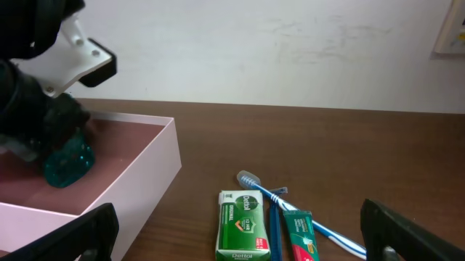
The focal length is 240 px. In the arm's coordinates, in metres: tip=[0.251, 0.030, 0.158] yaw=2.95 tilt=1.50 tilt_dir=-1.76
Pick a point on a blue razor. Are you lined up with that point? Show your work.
Blue razor: at (274, 225)
Spot straight below the gripper: below the picture
Offset right in the picture ≈ 0.047 m
Offset up in the picture ≈ 0.121 m
Picture right, in the arm's axes = (cos(yaw), sin(yaw)) = (cos(2.95), sin(2.95)) = (-0.982, 0.190)
Picture up, in the arm's axes = (-sin(yaw), cos(yaw)) = (-0.190, -0.982)
Move = offset right * picture right + offset up * picture up = 0.047 * (-0.982, 0.190) + 0.121 * (-0.190, -0.982) = (-0.069, -0.110) m
Target = tip + move = (0.251, 0.030) + (-0.069, -0.110) = (0.182, -0.080) m
Distance to move = sqrt((-0.069)^2 + (-0.110)^2) = 0.130 m
Lined up (within 0.02 m)? 0.130 >= 0.02, so no
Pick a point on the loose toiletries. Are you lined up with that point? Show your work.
Loose toiletries: at (236, 217)
Spot straight below the gripper: below the picture
Offset right in the picture ≈ 0.003 m
Offset up in the picture ≈ 0.117 m
Picture right, in the arm's axes = (cos(yaw), sin(yaw)) = (cos(2.95), sin(2.95)) = (-0.982, 0.190)
Picture up, in the arm's axes = (-sin(yaw), cos(yaw)) = (-0.190, -0.982)
Move = offset right * picture right + offset up * picture up = 0.003 * (-0.982, 0.190) + 0.117 * (-0.190, -0.982) = (-0.025, -0.114) m
Target = tip + move = (0.251, 0.030) + (-0.025, -0.114) = (0.226, -0.084) m
Distance to move = sqrt((-0.025)^2 + (-0.114)^2) = 0.117 m
Lined up (within 0.02 m)? 0.117 >= 0.02, so no
